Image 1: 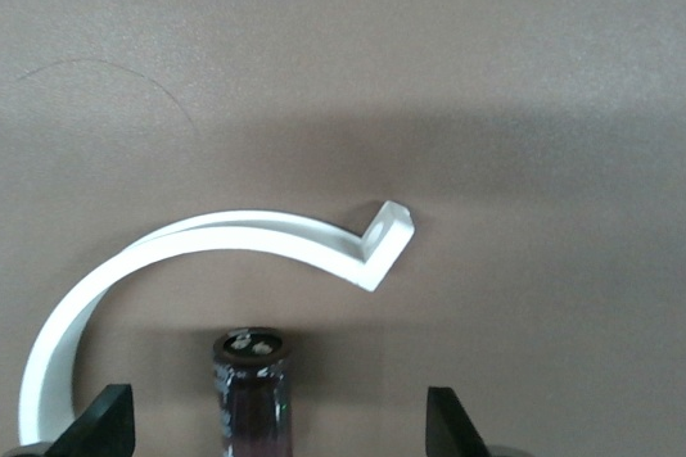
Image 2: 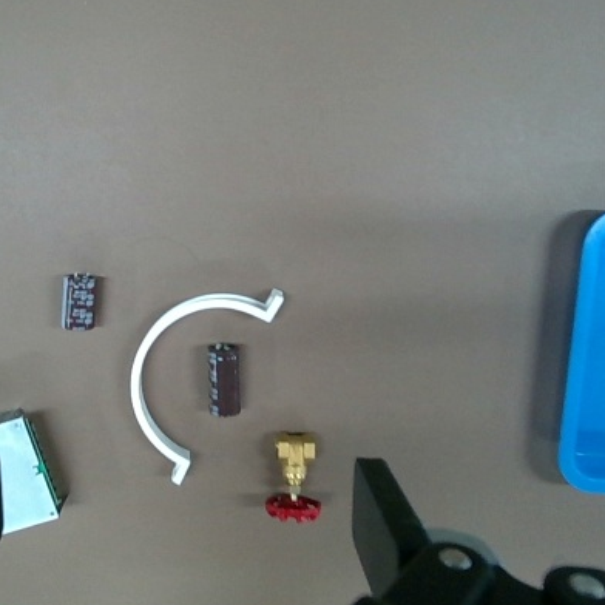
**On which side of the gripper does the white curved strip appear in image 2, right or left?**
left

